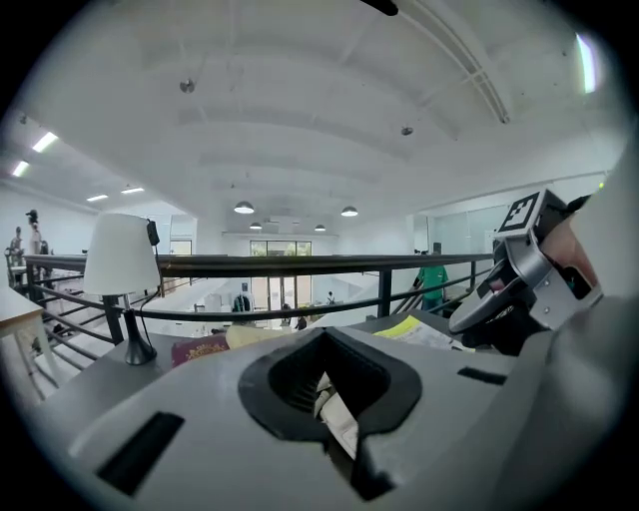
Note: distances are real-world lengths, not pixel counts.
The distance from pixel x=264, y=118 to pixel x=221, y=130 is 3.2 ft.
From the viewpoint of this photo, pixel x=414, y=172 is 11.2 ft away.
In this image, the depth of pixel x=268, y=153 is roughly 10.3 ft.
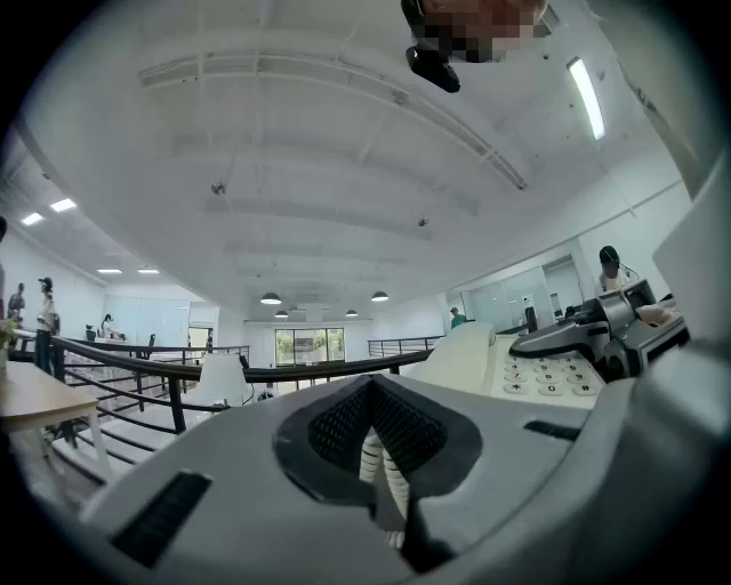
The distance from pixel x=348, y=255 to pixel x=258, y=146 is 10.6 ft.
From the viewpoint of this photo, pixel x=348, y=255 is 15.3 ft away.
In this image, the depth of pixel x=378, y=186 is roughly 9.4 ft.
